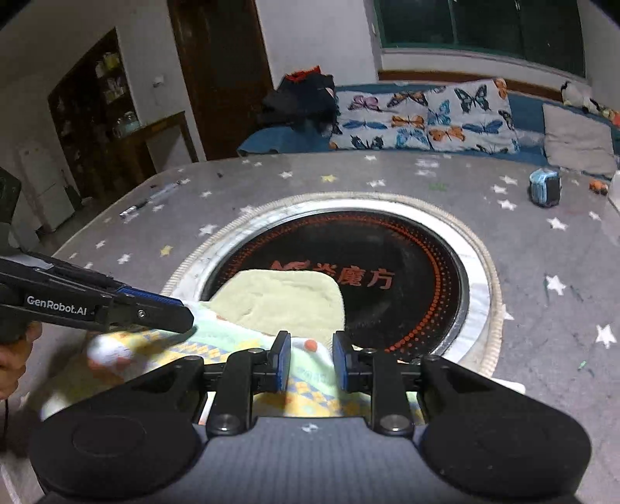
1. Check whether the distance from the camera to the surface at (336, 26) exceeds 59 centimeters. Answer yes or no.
yes
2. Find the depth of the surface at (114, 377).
around 16 centimeters
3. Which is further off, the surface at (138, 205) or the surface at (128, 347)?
the surface at (138, 205)
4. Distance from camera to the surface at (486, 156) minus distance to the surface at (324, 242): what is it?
around 100 centimeters
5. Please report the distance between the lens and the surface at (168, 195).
around 50 centimeters
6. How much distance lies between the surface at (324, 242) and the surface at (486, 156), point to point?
around 152 centimeters
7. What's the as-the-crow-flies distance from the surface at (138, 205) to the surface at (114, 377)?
around 44 centimeters
